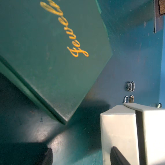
Is it a move to the right to line the TCP up with the green box near (35, 52)? (Y/N)
=> N.
